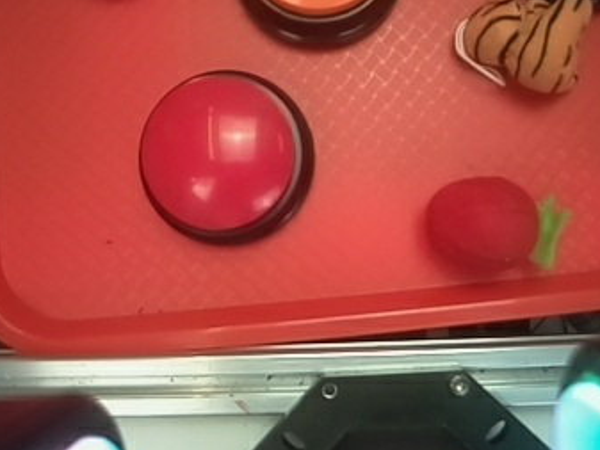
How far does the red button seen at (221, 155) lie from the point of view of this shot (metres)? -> Its depth is about 0.271 metres.
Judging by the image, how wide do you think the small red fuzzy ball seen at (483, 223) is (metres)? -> Maybe 0.052 metres.
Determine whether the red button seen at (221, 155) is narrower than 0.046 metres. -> no
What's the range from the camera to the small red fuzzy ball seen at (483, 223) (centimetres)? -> Around 26.3 centimetres.
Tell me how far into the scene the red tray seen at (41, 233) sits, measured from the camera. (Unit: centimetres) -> About 30.1 centimetres from the camera.
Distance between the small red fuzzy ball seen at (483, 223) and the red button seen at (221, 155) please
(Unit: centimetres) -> Best guess: 12.3 centimetres.
